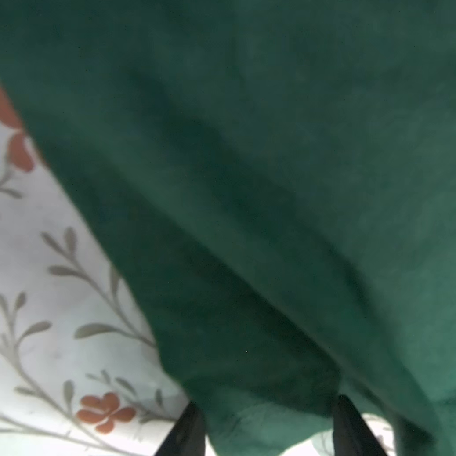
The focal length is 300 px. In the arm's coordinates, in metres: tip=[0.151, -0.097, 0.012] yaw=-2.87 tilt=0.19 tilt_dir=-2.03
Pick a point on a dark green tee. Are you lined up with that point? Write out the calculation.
Dark green tee: at (374, 180)
Going straight down, the gripper lands at: (264, 408)
Offset right in the picture ≈ 0.028 m
Offset up in the picture ≈ 0.069 m
Picture right, in the arm's axes = (cos(yaw), sin(yaw)) = (cos(-2.87), sin(-2.87)) = (-0.963, -0.268)
Picture up, in the arm's axes = (-sin(yaw), cos(yaw)) = (0.268, -0.963)
Move = offset right × picture right + offset up × picture up = 0.028 × (-0.963, -0.268) + 0.069 × (0.268, -0.963) = (-0.008, -0.074) m
Target = tip + move = (0.151, -0.097) + (-0.008, -0.074) = (0.143, -0.171) m
Distance to move = √((-0.008)² + (-0.074)²) = 0.074 m
Lined up (within 0.02 m)? 0.074 ≥ 0.02, so no
